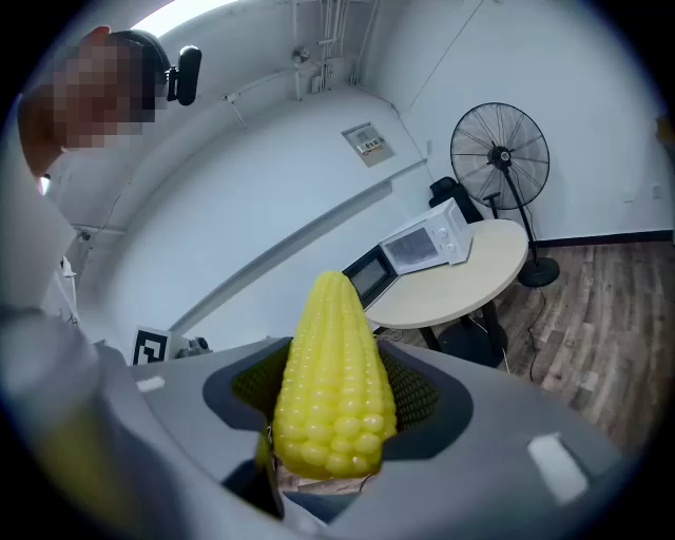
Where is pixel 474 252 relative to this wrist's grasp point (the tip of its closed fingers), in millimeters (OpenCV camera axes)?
(646, -114, 509)

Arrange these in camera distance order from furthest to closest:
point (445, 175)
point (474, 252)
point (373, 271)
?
point (445, 175), point (373, 271), point (474, 252)

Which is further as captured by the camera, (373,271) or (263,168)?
(263,168)

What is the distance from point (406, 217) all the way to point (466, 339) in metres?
1.426

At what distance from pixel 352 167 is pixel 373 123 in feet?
2.519

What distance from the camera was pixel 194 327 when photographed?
1.499 metres

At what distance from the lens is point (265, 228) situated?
1473 millimetres

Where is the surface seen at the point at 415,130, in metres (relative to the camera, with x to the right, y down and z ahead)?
(0.973, -1.714, 1.543)

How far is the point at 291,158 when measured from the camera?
4.855 feet

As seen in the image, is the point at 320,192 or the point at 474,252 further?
the point at 320,192

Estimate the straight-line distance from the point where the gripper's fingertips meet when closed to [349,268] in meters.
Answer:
0.737

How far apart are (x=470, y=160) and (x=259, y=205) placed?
1.925 meters

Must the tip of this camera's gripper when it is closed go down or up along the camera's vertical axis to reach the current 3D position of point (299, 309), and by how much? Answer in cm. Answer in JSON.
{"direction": "down", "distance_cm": 42.4}

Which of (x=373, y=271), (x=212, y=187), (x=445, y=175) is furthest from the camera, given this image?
(x=445, y=175)

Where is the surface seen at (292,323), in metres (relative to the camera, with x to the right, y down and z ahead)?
(-0.498, 0.635, 1.661)

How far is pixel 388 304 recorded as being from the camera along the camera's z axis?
754 mm

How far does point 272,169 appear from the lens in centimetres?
146.0

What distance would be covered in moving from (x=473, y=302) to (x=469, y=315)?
1.055 meters

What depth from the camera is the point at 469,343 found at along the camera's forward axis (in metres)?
0.905

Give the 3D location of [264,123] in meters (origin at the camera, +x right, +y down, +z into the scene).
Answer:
(-0.872, -1.675, 1.414)

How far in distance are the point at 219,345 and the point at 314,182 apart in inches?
85.13

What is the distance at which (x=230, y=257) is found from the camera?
56.42 inches

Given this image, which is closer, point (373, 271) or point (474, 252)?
point (474, 252)

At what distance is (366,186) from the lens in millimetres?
1586

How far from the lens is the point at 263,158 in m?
1.439

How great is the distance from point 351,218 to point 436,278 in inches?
48.88

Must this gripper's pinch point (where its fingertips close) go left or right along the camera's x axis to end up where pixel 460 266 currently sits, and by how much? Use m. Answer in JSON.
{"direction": "right", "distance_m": 0.550}
